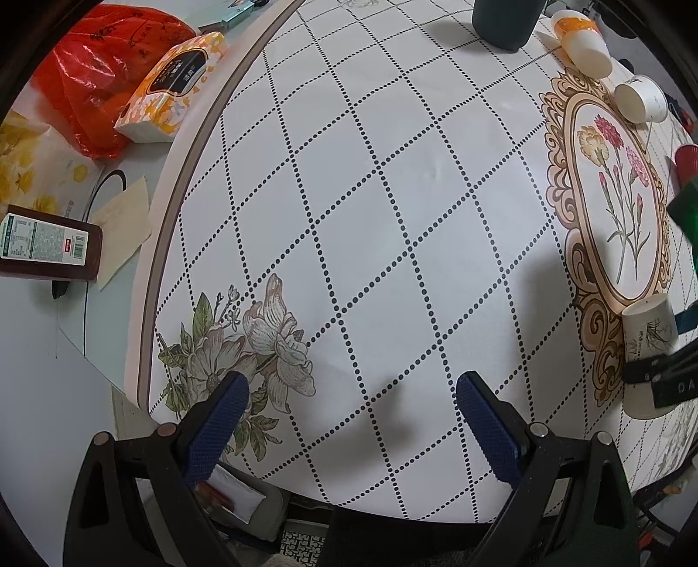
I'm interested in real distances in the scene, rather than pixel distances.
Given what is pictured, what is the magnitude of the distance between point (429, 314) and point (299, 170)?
13.9 cm

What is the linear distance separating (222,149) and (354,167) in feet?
0.411

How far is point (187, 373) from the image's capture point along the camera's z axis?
193mm

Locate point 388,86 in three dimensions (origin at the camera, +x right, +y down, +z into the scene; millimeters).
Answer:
(32, -178, 174)

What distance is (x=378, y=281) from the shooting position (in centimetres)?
17.3

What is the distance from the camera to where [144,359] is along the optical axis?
0.201 m

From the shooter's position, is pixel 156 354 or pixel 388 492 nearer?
pixel 388 492

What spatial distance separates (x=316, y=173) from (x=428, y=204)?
0.083m

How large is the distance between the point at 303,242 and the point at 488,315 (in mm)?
135

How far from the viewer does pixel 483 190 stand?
163 millimetres

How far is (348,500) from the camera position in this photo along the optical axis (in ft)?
0.556

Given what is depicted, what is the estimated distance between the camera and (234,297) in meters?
0.187

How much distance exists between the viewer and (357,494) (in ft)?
0.553

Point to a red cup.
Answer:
[686, 159]

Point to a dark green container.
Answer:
(501, 21)

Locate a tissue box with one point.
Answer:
[169,87]

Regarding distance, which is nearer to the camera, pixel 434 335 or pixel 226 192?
pixel 434 335

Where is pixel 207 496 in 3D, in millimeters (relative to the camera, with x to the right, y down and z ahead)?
(-349, 491, 447)

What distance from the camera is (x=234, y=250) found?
188mm
